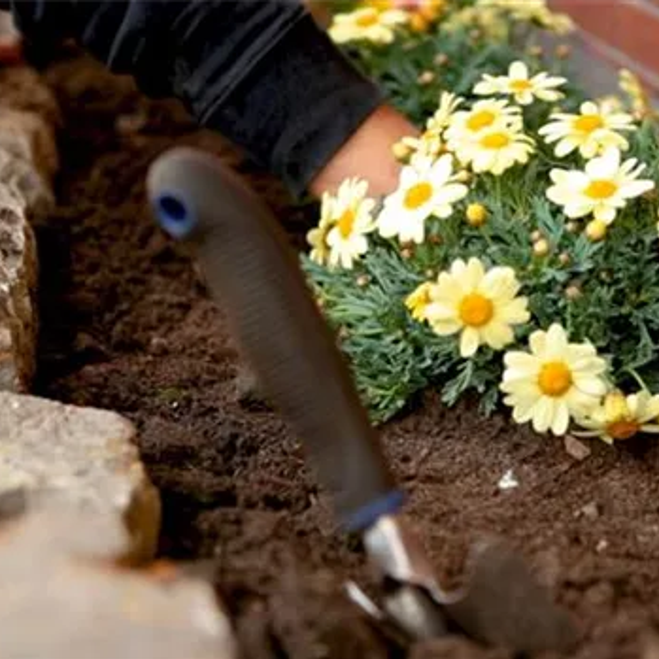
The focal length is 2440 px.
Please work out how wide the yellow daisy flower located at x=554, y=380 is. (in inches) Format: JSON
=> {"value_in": 2.0}
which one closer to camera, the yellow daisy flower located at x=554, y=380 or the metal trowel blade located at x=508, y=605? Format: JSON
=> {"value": "metal trowel blade"}
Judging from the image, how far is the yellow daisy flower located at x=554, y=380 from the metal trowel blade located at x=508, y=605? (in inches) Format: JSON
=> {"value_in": 8.0}
